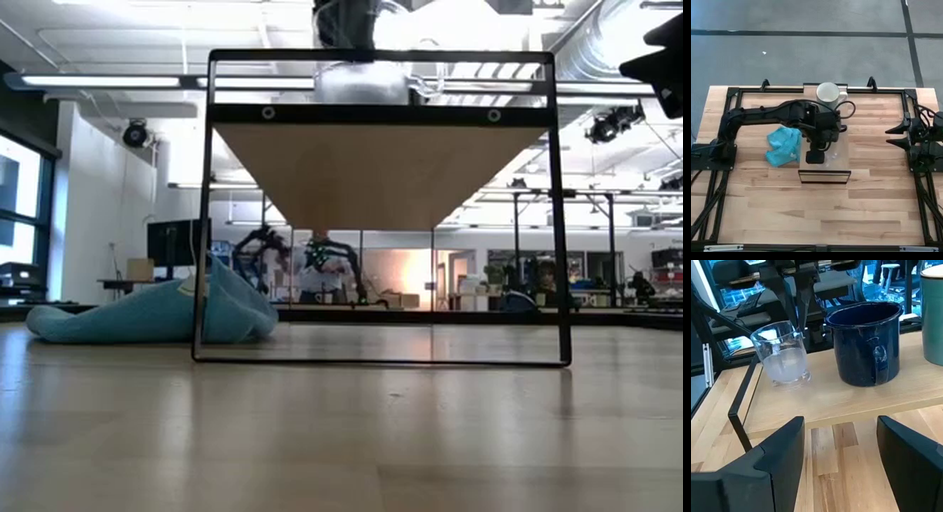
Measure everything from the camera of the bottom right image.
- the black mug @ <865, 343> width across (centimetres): 8.4
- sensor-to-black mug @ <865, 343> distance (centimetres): 26.8
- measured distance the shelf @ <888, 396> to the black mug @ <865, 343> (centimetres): 7.4
